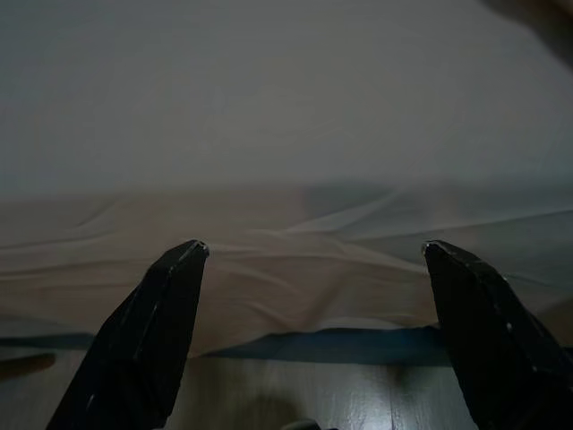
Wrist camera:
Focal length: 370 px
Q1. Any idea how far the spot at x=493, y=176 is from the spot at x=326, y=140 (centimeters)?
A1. About 8.0 cm

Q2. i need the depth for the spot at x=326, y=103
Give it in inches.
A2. About 7.6 in

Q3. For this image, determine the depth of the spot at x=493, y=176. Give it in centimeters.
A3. About 16.7 cm

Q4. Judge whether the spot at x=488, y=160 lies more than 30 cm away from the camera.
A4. No

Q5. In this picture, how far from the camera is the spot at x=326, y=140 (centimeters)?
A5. About 18.4 cm

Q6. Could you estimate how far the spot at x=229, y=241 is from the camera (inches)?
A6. About 7.6 in

